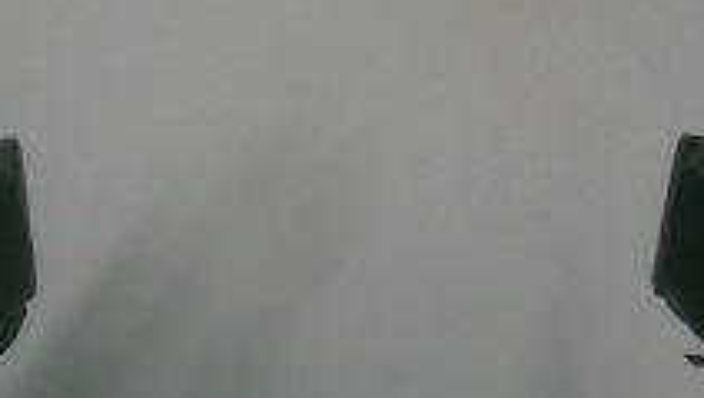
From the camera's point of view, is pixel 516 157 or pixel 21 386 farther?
pixel 516 157

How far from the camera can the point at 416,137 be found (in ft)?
0.588

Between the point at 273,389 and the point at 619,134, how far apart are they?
0.121m

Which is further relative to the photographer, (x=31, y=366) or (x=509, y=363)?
(x=509, y=363)

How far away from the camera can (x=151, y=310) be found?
13.9cm

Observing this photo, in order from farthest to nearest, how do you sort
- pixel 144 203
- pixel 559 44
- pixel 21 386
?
1. pixel 559 44
2. pixel 144 203
3. pixel 21 386

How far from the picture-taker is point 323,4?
18.7cm

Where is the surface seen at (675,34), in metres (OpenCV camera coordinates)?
(0.100, -0.052, 0.233)

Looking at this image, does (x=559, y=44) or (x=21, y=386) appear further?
(x=559, y=44)

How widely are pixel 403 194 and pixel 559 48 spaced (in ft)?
0.247

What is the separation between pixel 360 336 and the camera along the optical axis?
153mm

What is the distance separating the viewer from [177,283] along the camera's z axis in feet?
0.469

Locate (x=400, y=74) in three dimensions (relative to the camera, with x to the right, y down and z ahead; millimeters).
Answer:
(12, -32, 186)

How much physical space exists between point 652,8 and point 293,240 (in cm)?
15.1

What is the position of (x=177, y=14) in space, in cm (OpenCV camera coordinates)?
(-4.3, -4.5, 16.9)

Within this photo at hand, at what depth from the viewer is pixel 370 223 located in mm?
165

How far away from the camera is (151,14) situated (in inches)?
6.55

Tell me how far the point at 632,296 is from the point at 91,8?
14.6 centimetres

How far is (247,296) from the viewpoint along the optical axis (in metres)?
0.147

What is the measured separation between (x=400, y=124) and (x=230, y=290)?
6.1 cm

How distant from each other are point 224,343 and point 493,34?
11.7 centimetres

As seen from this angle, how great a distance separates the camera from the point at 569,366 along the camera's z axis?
0.552 feet

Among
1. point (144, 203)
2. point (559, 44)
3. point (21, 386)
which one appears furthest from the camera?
point (559, 44)
